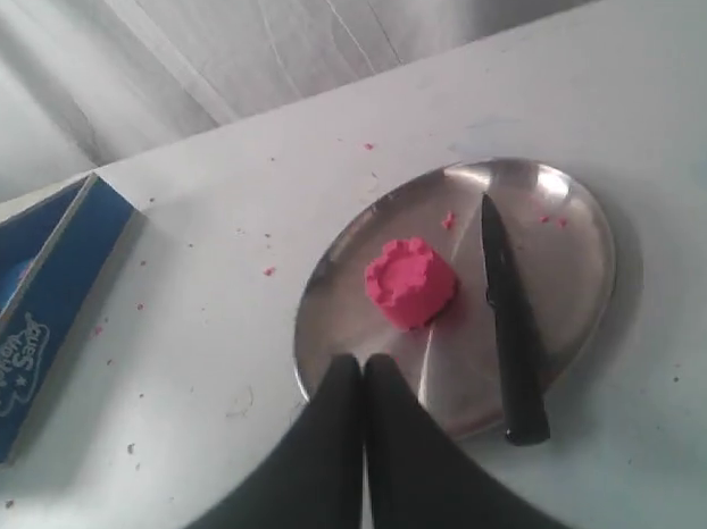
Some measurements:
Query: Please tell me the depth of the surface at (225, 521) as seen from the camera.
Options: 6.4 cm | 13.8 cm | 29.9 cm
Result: 6.4 cm
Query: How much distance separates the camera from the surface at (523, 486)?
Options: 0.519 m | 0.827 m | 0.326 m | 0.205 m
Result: 0.326 m
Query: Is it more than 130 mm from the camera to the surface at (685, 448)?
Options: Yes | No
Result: Yes
